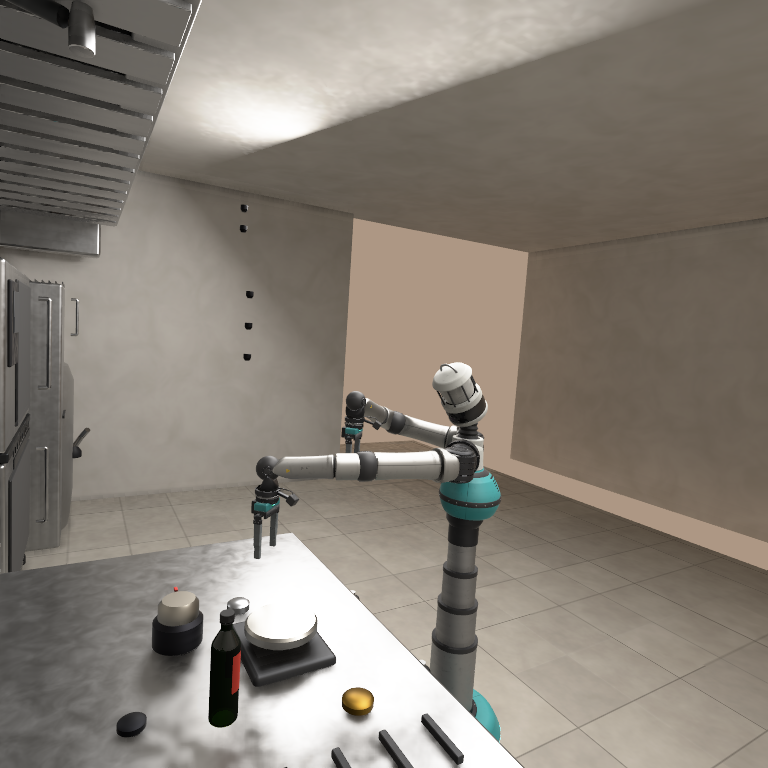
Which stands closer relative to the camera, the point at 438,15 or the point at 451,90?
the point at 438,15

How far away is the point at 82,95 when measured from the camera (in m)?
1.970

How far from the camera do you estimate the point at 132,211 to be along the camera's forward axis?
4.707 meters

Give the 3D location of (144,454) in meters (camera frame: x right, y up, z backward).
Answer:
(-2.320, -0.683, -4.984)

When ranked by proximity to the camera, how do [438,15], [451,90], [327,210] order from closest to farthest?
1. [438,15]
2. [451,90]
3. [327,210]

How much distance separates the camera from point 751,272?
4983 mm

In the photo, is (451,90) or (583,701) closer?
(583,701)

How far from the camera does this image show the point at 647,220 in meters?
5.273

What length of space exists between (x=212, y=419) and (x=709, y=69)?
4730 millimetres

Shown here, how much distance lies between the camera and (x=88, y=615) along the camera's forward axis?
1.347 m

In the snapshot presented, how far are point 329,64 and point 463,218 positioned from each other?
3280 mm

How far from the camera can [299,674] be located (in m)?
1.167

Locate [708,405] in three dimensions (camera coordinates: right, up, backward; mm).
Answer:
(3348, -222, -5310)

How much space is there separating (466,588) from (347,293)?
455.7 centimetres

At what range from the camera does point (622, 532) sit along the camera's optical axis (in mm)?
4853

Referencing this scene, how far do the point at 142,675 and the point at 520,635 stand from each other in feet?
8.006

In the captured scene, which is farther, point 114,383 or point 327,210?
point 327,210

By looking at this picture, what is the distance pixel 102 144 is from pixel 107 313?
2.712 metres

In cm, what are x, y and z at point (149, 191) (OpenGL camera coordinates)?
(-216.8, 178.0, -475.9)

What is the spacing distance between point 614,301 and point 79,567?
6187 mm

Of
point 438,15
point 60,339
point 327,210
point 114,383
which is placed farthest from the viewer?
point 327,210

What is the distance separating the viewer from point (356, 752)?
0.961 meters

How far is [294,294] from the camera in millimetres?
5567
